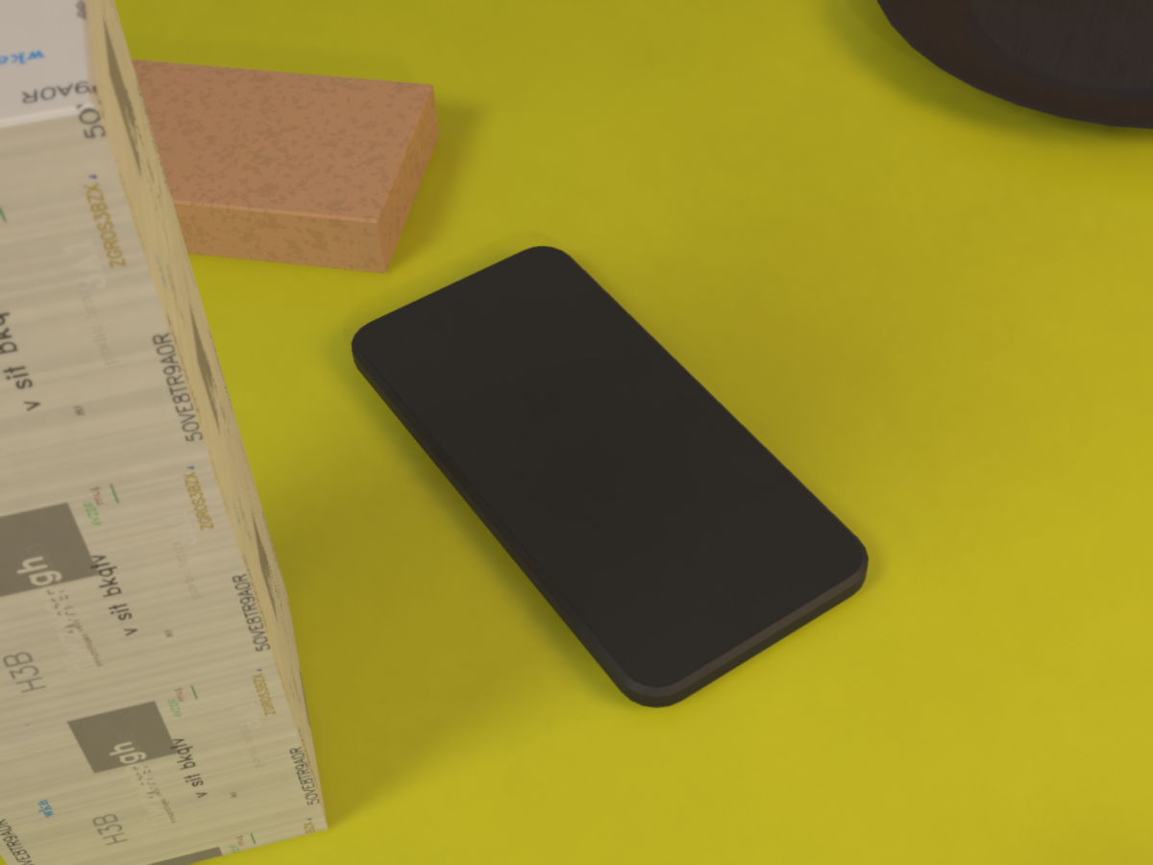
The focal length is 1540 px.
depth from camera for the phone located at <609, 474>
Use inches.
16.1
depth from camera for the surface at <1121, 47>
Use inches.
21.1
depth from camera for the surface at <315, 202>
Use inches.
18.3
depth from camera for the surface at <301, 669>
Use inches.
15.0
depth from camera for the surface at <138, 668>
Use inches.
11.4
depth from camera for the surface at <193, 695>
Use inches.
11.8
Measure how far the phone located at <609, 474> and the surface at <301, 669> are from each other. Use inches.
3.7
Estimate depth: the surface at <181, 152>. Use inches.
19.1
